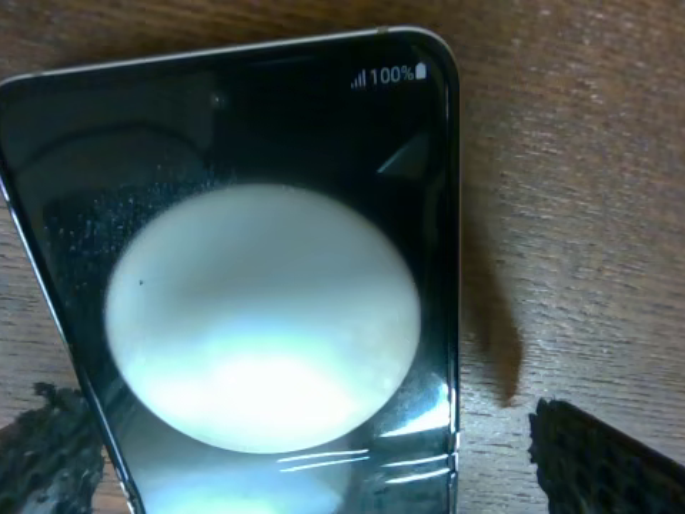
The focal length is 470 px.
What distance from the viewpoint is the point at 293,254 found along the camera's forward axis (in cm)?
7.7

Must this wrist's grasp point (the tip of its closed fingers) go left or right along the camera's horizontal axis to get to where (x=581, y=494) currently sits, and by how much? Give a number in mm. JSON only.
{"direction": "right", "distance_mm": 47}

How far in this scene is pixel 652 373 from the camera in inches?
4.35

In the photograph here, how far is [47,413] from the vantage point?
0.076 m

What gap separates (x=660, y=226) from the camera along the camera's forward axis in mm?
96

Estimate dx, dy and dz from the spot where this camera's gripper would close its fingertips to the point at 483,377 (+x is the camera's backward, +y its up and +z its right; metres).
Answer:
(-0.010, 0.007, 0.035)

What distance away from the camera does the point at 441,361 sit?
0.296ft

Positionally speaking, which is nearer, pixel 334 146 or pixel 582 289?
pixel 334 146

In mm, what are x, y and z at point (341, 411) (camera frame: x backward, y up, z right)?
(-89, -30, 0)

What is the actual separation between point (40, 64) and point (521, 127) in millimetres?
83

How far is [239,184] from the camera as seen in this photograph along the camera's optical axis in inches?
2.90

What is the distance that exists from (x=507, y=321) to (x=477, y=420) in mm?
27

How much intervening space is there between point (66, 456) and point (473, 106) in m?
0.095

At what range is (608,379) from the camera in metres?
0.110

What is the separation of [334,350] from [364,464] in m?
0.031

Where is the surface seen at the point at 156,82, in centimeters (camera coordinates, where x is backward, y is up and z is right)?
(-6.8, 2.6, -2.8)

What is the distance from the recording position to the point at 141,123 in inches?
2.74

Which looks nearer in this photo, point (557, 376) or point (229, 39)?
point (229, 39)

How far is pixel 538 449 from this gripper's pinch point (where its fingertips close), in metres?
0.048

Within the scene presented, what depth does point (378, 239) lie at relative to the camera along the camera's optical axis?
7.9cm

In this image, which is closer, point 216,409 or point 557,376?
point 216,409

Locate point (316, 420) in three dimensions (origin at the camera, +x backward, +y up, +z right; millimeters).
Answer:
(-89, -32, -5)

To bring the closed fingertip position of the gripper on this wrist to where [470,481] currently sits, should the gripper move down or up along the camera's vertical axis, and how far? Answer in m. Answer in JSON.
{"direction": "down", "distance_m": 0.023}

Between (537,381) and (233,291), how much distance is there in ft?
0.242

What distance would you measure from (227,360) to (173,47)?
0.174 feet
